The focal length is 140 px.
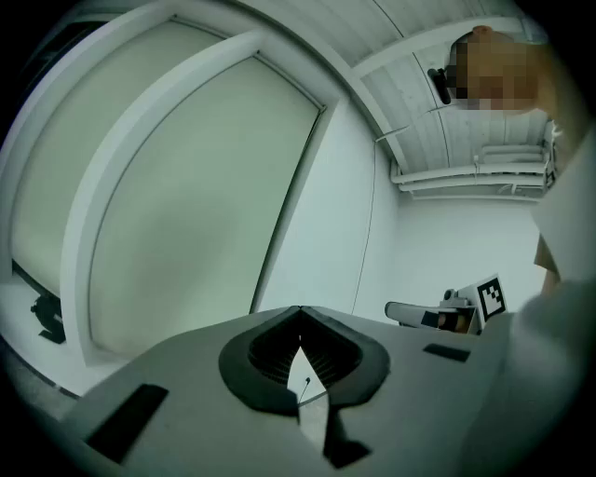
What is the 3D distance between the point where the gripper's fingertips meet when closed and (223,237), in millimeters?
598

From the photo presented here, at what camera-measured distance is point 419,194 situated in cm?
149.5

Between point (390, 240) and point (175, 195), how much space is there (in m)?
1.93

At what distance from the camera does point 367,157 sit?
3.755ft

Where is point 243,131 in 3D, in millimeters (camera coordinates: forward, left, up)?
(640, 306, 587)

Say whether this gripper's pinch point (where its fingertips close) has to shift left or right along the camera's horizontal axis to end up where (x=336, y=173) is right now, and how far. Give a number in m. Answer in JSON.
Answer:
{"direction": "right", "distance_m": 0.241}

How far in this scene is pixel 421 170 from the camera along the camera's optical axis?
1491 millimetres

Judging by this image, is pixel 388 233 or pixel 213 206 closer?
pixel 213 206

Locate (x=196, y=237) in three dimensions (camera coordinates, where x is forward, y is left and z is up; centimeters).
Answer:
(52.4, 44.0, 0.4)

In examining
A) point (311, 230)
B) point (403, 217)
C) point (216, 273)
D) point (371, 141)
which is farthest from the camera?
point (403, 217)

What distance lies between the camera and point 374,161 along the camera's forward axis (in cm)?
124.3

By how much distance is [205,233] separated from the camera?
1.797 feet

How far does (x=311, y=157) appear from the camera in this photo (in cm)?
79.2

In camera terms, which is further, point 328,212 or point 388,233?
point 388,233

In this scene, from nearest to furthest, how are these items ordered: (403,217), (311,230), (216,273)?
1. (216,273)
2. (311,230)
3. (403,217)

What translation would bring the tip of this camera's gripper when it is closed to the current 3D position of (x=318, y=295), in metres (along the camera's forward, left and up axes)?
(0.721, -0.115, -0.305)

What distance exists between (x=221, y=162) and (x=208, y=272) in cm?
51.8

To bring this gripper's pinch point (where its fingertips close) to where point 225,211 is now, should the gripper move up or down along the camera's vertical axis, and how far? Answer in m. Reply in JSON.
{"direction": "up", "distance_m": 0.174}

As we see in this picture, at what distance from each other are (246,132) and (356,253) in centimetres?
110.2

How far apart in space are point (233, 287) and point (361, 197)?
110.3 cm

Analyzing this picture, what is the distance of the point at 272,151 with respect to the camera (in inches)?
29.40

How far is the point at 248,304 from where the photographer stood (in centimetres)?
64.6

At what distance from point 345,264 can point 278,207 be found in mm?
605

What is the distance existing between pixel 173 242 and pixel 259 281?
0.43 meters

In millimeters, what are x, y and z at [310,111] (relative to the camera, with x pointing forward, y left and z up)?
(946, -96, 1066)

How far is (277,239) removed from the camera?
0.71 meters

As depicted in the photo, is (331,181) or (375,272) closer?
(331,181)
